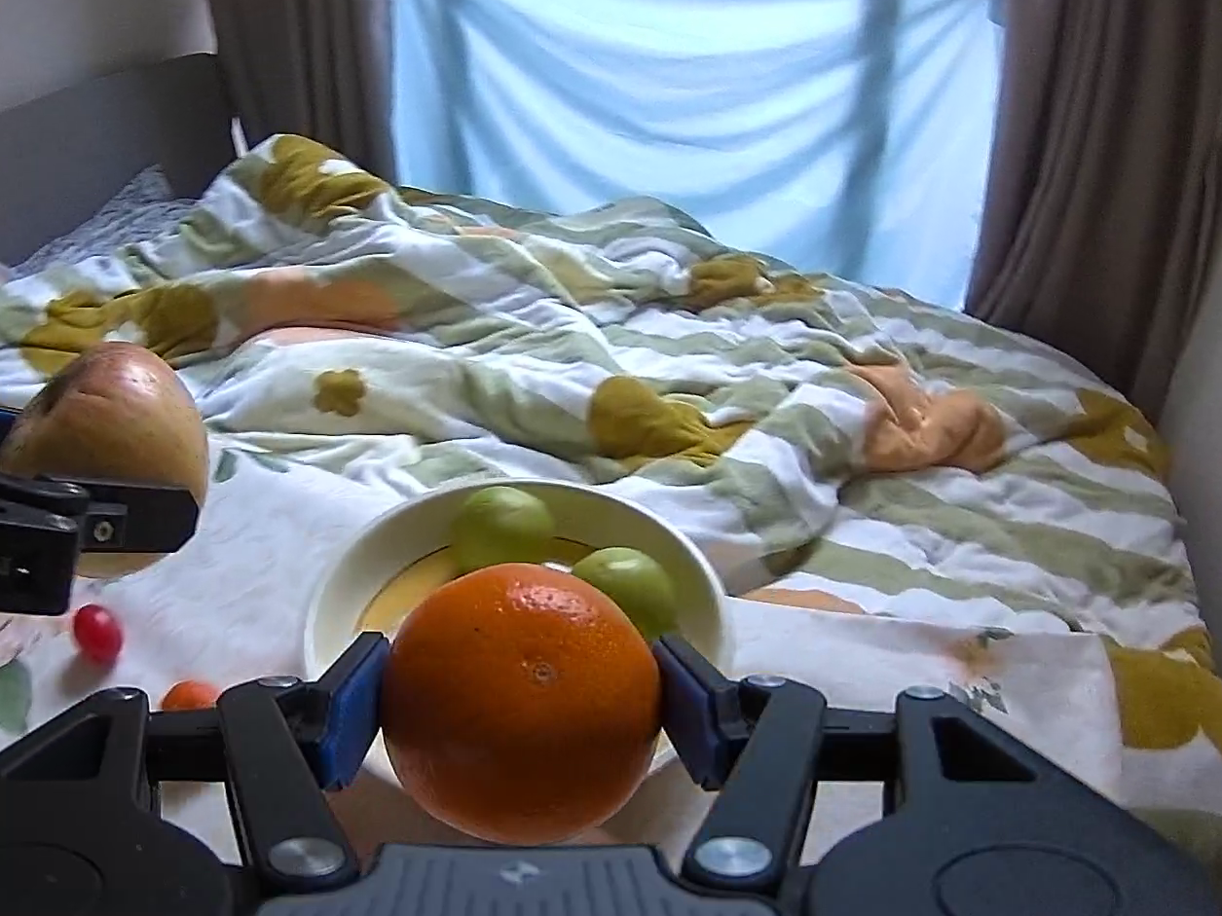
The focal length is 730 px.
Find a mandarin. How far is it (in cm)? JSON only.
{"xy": [519, 686], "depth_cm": 10.9}
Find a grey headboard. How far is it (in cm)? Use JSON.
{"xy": [0, 186], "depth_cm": 100.8}
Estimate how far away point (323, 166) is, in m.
1.089
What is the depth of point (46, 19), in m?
1.014
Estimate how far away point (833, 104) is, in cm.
114.0
